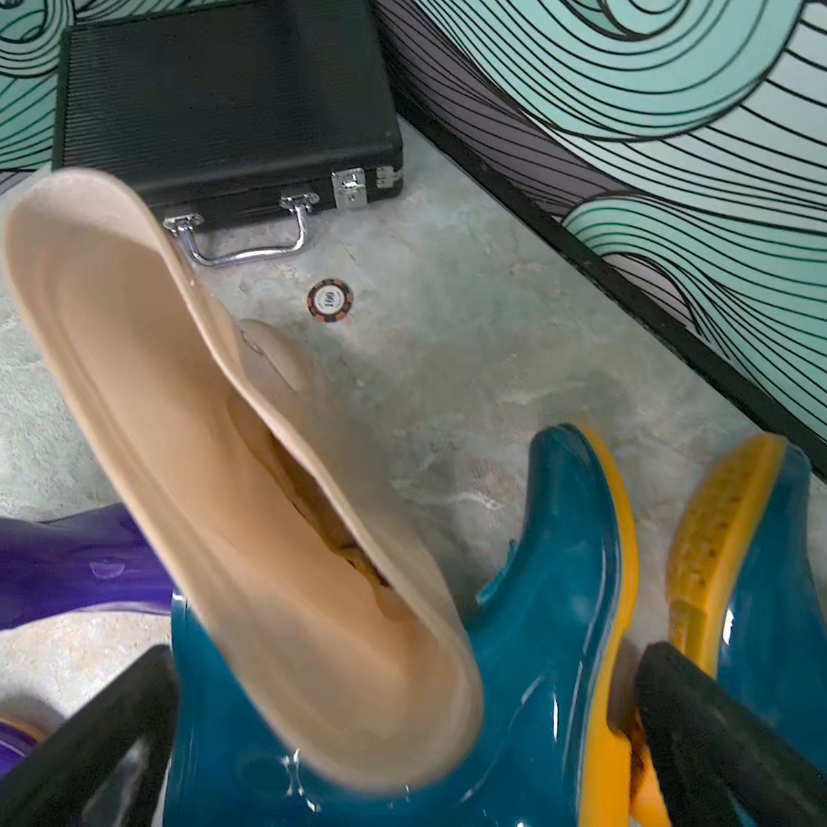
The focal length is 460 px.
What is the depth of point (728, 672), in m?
0.269
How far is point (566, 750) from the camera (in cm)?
26.4
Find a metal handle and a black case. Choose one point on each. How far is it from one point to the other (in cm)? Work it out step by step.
Metal handle: pixel (180, 225), depth ≈ 41.9 cm
Black case: pixel (231, 105), depth ≈ 41.6 cm
Offset across the image ≈ 11.0 cm
Depth offset = 41.9 - 41.6 = 0.3 cm
Straight-line distance = sqrt(offset across the image^2 + depth offset^2) = sqrt(11.0^2 + 0.3^2) = 11.0 cm
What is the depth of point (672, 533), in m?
0.359
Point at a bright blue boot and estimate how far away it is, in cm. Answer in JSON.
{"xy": [544, 768], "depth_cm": 26.4}
